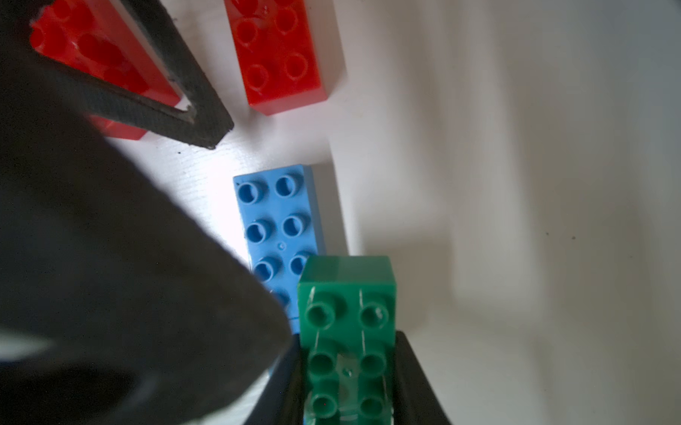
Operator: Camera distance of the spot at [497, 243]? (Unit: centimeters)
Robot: 12.7 cm
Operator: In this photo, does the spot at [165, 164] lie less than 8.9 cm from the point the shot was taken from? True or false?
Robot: False
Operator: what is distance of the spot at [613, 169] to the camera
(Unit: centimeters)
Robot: 12.0 cm
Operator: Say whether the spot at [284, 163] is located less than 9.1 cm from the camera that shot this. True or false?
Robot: False
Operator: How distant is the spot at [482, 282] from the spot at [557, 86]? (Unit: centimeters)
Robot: 9.4 cm
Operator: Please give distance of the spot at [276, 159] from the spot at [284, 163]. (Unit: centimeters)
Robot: 0.4 cm
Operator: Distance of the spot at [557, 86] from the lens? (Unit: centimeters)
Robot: 11.5 cm
